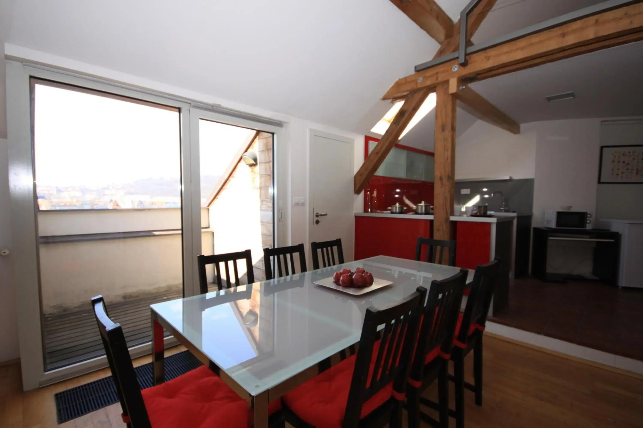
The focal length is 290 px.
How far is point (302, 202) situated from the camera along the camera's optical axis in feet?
11.4

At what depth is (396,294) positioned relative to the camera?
160 centimetres

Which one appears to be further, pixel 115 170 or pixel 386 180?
pixel 386 180

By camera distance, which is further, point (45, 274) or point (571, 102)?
point (571, 102)

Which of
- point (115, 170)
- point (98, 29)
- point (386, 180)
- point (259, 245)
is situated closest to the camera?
point (98, 29)

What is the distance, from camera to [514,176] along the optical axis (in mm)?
5004

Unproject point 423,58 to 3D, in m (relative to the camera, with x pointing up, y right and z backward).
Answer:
(1.83, 1.20, -3.43)

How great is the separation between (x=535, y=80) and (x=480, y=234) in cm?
211

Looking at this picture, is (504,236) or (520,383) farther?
(504,236)

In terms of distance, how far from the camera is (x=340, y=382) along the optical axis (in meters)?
1.25

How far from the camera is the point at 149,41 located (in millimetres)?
2070

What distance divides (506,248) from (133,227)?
3.93 m

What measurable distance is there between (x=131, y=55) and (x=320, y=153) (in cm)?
210

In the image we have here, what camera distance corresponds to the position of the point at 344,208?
4.03 m

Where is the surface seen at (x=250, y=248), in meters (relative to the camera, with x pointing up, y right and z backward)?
(-0.43, -0.87, -3.56)

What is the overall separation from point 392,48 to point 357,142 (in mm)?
1363

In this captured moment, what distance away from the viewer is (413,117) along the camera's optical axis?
4352 millimetres

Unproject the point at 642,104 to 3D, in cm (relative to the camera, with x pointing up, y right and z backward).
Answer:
(145, 425, -385)

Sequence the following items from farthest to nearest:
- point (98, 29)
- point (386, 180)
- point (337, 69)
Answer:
point (386, 180) > point (337, 69) > point (98, 29)

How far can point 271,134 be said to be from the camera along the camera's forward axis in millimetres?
3318

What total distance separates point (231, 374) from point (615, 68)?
4.55m

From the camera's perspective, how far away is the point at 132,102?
2379 mm

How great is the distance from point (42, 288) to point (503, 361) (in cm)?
353
